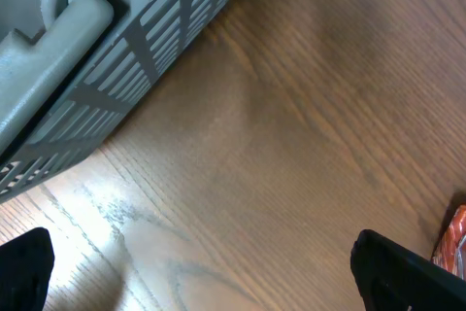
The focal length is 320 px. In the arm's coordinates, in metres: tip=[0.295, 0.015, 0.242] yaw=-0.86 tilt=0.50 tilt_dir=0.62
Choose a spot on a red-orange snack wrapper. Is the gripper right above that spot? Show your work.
Red-orange snack wrapper: pixel (457, 256)
Where the gripper would land: (187, 177)
Offset right in the picture ≈ 0.284 m
Offset up in the picture ≈ -0.078 m
Picture right, in the arm's axes = (cos(yaw), sin(yaw)) = (cos(-0.86), sin(-0.86)) = (0.652, -0.758)
Picture up, in the arm's axes = (-sin(yaw), cos(yaw)) = (0.758, 0.652)
Move = offset right × picture right + offset up × picture up = 0.284 × (0.652, -0.758) + (-0.078) × (0.758, 0.652) = (0.126, -0.266) m
Goal = tip + move = (0.295, 0.015) + (0.126, -0.266) = (0.421, -0.251) m
Length of the move = √(0.126² + (-0.266)²) = 0.294 m
Lined up (within 0.02 m)? 0.294 ≥ 0.02, so no
